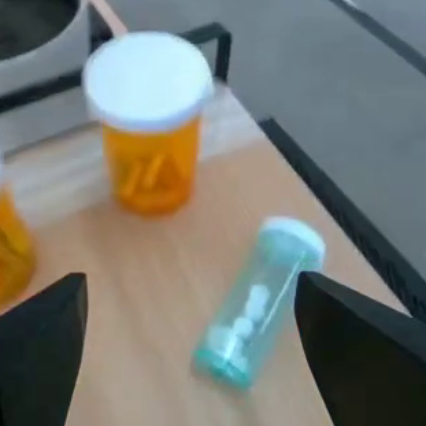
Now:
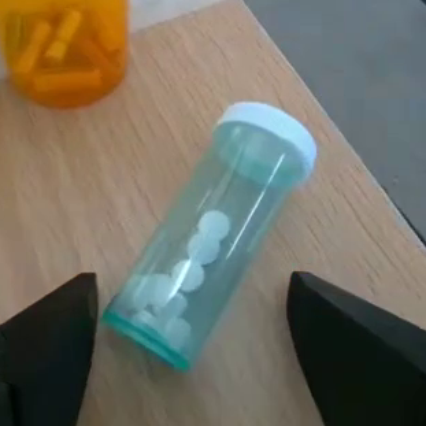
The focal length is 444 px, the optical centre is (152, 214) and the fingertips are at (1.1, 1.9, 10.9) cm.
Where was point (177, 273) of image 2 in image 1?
[236, 326]
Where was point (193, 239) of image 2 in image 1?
[247, 304]
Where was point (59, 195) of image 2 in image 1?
[152, 275]
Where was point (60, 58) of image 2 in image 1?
[151, 185]
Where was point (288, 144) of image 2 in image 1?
[306, 243]
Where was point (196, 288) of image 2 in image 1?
[250, 336]
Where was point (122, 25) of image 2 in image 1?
[191, 163]
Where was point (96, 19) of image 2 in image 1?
[173, 159]
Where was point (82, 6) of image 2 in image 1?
[165, 150]
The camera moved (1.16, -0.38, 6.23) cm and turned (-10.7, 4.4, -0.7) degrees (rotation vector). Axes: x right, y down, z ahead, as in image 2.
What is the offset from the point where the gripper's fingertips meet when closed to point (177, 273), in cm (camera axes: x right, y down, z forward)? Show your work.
Match in image 1: (236, 326)
Lens distortion: small
Corrected for the turn = (236, 326) rotated by (10.7, -4.4, 0.7) degrees = (198, 241)
Parallax in y = 241 − 273 = -32 px
Pixels from centre = 241 − 214 = 27 px
Depth = (focal length × move down − pixels from centre × move ahead) ÷ parallax = (444 × (-0.38) − 27 × 6.23) ÷ (-32) = (-168.72 − 168.21) ÷ (-32) = -336.93 ÷ (-32) = 10.5 cm
Right of the camera = (x − centre x) × depth ÷ focal length = (177 − 152) × 10.5 ÷ 444 = 0.6 cm
Down from the camera = (y − centre y) × depth ÷ focal length = (273 − 214) × 10.5 ÷ 444 = 1.4 cm
From the fingertips = (right, down, depth) − fingertips = (0.6, 1.4, 10.5) − (1.1, 1.9, 10.9) = (-0.5, -0.5, -0.4) cm
Would closing now pinch that exact spot? yes
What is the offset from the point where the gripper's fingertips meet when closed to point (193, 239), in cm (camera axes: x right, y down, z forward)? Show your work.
Match in image 1: (247, 304)
Lens distortion: small
Corrected for the turn = (247, 304) rotated by (10.7, -4.4, 0.7) degrees = (210, 220)
Parallax in y = 220 − 239 = -19 px
Pixels from centre = 220 − 214 = 6 px
Depth = (focal length × move down − pixels from centre × move ahead) ÷ parallax = (444 × (-0.38) − 6 × 6.23) ÷ (-19) = (-168.72 − 37.38) ÷ (-19) = -206.1 ÷ (-19) = 10.8 cm
Right of the camera = (x − centre x) × depth ÷ focal length = (193 − 152) × 10.8 ÷ 444 = 1.0 cm
Down from the camera = (y − centre y) × depth ÷ focal length = (239 − 214) × 10.8 ÷ 444 = 0.6 cm
From the fingertips = (right, down, depth) − fingertips = (1.0, 0.6, 10.8) − (1.1, 1.9, 10.9) = (-0.1, -1.3, -0.1) cm
Would closing now pinch that exact spot? maybe
